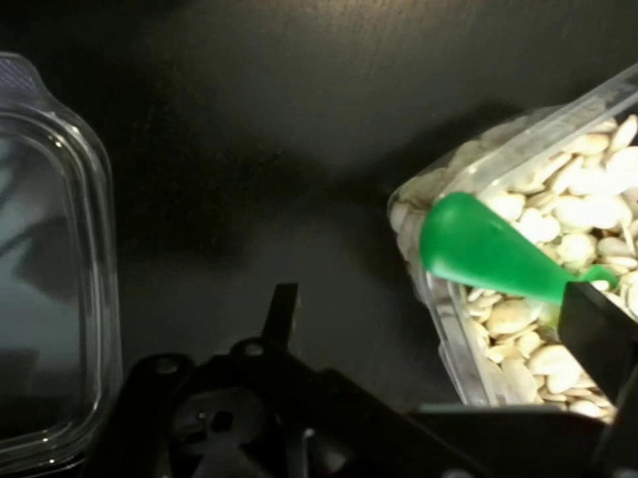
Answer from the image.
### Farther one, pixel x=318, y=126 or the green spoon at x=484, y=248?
Pixel x=318, y=126

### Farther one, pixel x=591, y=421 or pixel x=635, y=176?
Pixel x=635, y=176

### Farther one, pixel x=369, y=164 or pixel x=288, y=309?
Pixel x=369, y=164

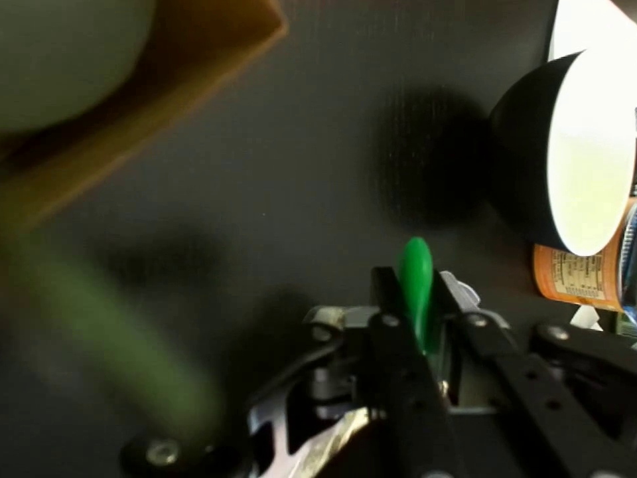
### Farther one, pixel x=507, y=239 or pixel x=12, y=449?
Pixel x=507, y=239

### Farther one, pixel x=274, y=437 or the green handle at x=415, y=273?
The green handle at x=415, y=273

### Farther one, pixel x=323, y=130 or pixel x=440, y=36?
Pixel x=440, y=36

